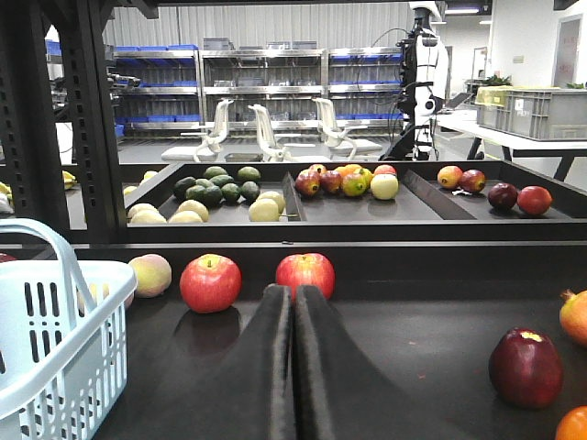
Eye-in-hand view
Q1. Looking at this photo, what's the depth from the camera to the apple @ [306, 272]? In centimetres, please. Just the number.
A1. 72.7

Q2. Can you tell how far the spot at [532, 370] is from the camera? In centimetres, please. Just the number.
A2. 49.8

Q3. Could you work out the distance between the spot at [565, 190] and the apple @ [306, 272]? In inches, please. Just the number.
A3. 34.7

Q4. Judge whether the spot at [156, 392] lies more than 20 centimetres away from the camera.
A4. Yes

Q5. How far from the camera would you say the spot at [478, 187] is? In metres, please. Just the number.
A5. 1.437

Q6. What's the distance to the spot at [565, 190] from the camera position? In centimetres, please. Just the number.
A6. 122.6

